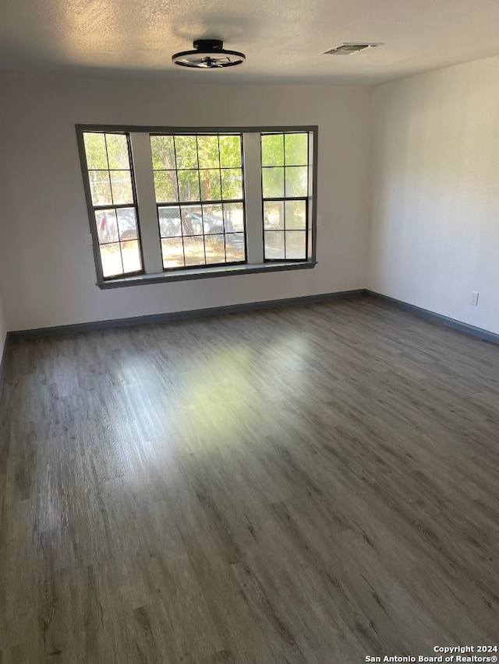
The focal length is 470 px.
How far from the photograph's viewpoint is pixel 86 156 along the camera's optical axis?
16.3ft

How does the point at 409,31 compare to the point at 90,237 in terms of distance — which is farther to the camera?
the point at 90,237

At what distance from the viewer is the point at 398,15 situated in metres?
2.93

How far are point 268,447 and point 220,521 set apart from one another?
720mm

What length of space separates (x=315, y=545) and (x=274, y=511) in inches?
11.7

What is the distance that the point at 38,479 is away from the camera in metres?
2.74

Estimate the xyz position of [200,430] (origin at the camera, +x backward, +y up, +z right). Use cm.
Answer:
(-322, -68, -34)

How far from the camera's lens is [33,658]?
1694mm

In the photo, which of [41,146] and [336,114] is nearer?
[41,146]

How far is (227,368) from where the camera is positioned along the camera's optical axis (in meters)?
4.24

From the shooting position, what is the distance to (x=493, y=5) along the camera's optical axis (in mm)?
2768

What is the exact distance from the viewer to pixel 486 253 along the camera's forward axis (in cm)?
458

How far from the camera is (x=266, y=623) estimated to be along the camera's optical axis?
181 centimetres

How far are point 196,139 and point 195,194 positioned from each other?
2.02 feet

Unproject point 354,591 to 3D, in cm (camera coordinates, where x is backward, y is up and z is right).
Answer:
(-193, -108, 43)

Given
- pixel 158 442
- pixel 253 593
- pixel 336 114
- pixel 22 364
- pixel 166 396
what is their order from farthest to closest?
pixel 336 114, pixel 22 364, pixel 166 396, pixel 158 442, pixel 253 593

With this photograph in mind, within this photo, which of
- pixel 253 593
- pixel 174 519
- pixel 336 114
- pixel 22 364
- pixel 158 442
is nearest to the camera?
pixel 253 593

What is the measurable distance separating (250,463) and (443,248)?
3.54 m

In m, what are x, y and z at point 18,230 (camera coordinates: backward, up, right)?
(-4.85, 1.06, -2.41)

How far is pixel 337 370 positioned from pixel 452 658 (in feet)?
8.60

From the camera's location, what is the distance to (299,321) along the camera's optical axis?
219 inches

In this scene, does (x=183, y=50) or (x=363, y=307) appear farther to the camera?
(x=363, y=307)

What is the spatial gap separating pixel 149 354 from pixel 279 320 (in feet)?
5.67
